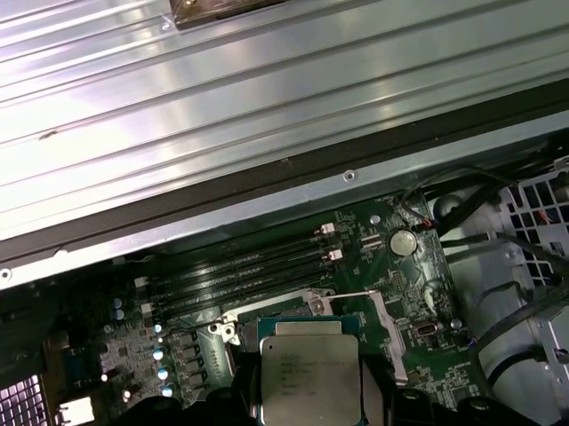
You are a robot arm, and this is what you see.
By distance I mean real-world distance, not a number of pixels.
Distance between the spot at (188,323) and the spot at (233,350) please

Approximately 1.6 inches

Can you tell how far the spot at (116,193) is from the camera?

Approximately 12.1 inches

How far from the camera would you say the spot at (188,126) is?

Approximately 12.2 inches

